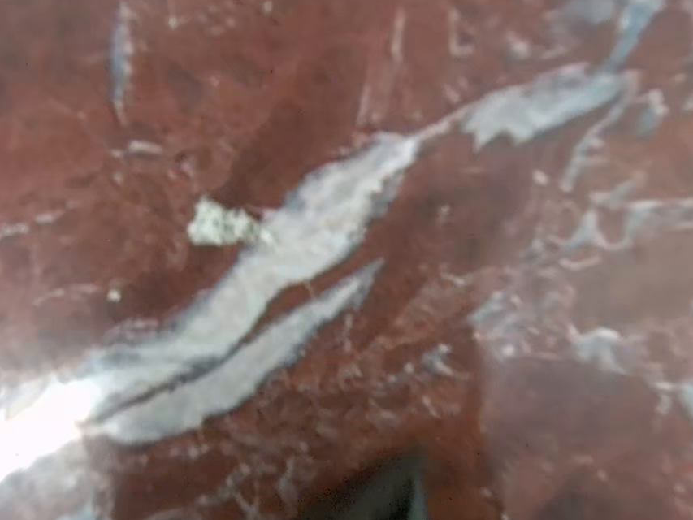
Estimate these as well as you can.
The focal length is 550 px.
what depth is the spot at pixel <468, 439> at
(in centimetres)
8.9

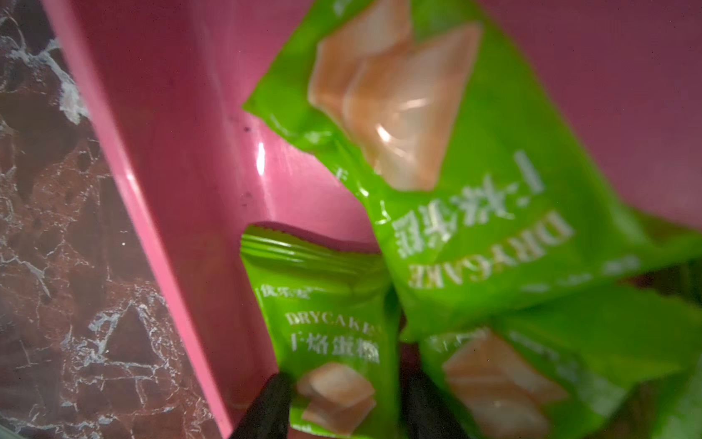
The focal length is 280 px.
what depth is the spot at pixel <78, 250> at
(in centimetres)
18.4

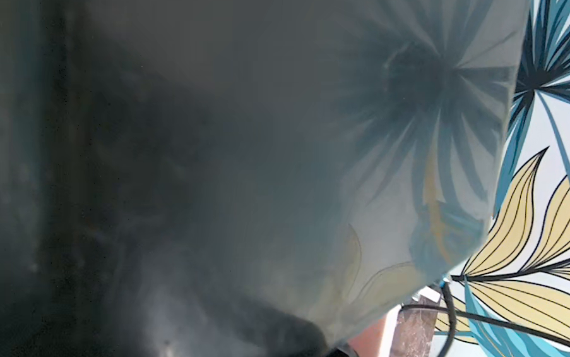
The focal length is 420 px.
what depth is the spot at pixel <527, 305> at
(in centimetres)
76.7

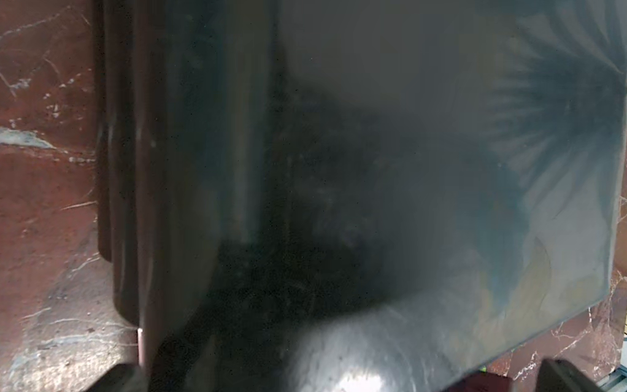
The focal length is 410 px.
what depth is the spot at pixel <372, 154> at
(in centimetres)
10.8

